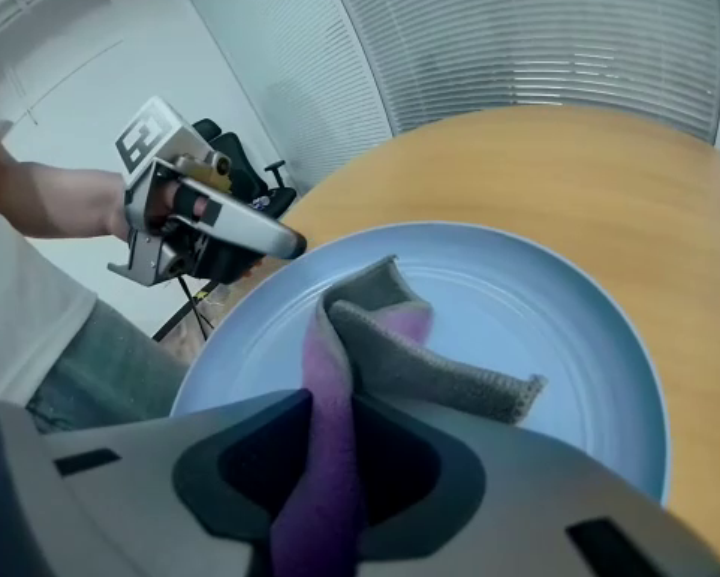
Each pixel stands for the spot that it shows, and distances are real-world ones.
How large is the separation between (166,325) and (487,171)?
7.810 feet

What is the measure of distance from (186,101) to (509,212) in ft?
6.796

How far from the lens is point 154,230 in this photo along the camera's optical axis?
0.457 feet

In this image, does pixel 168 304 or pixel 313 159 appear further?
pixel 168 304

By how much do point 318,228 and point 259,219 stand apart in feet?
0.445

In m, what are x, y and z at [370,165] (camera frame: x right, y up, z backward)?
(0.022, 0.225, -0.382)

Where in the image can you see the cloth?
(425, 373)

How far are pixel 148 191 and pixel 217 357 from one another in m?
0.142

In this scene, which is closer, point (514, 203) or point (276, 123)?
point (514, 203)

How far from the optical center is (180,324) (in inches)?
64.78

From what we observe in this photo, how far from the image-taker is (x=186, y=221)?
5.78 inches

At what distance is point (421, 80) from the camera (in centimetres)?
59.6

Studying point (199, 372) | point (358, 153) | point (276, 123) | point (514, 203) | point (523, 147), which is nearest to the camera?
point (199, 372)

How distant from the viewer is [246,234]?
15.4cm

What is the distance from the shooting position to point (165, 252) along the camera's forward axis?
0.496 ft

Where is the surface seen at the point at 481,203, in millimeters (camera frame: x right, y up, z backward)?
(120, 82, -201)

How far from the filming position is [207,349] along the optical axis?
0.151 meters

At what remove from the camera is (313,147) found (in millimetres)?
1224
